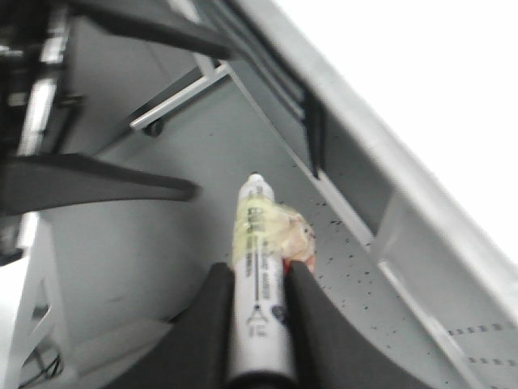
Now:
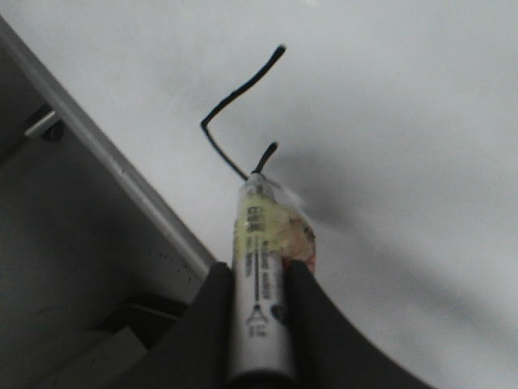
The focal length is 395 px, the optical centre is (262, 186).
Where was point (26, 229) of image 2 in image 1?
[119, 216]
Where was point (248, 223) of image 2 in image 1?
moved
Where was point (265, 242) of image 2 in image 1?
moved
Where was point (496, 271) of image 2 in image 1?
out of view
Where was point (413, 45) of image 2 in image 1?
out of view
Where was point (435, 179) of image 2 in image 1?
out of view
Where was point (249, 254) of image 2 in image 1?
moved
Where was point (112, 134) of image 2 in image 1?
[321, 52]
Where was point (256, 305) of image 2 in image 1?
moved
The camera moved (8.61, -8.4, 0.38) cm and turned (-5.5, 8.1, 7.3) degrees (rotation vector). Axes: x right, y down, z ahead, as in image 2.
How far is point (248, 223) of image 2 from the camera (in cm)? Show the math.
Match in image 1: it moved, so can't triangulate
Depth by eye ≈ 12.0 cm
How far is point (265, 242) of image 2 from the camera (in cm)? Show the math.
Match in image 1: it moved, so can't triangulate
Depth by eye ≈ 11.1 cm
